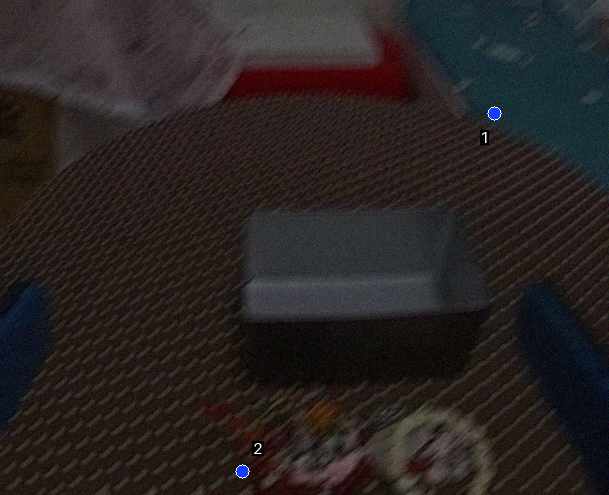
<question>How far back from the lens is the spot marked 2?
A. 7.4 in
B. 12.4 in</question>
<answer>B</answer>
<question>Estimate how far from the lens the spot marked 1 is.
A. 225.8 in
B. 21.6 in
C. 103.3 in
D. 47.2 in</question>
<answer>D</answer>
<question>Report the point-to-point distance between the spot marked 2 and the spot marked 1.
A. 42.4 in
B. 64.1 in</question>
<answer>A</answer>
